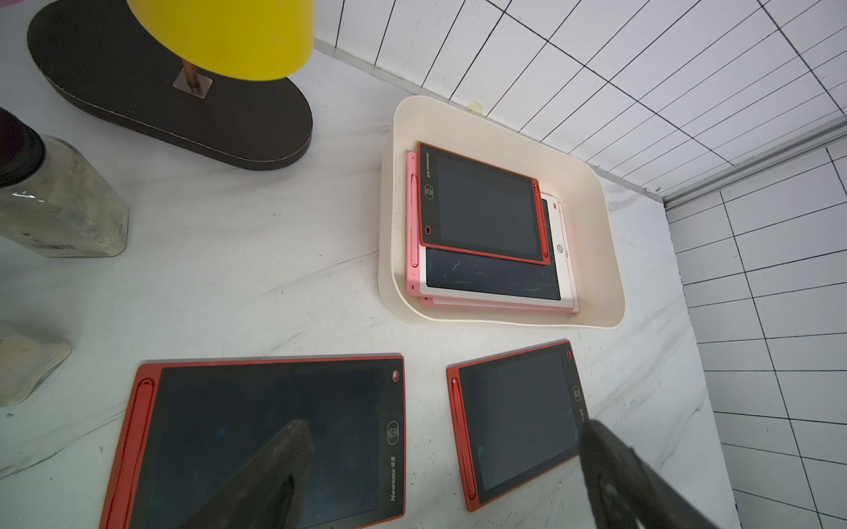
(1) Where along the depth axis is the red tablet @ (x=519, y=410), counting from the camera (cm)?
Solution: It's 38.6 cm away.
(2) Is the gripper to the left of the red tablet @ (x=519, y=410) in the image? Yes or no?
Solution: yes
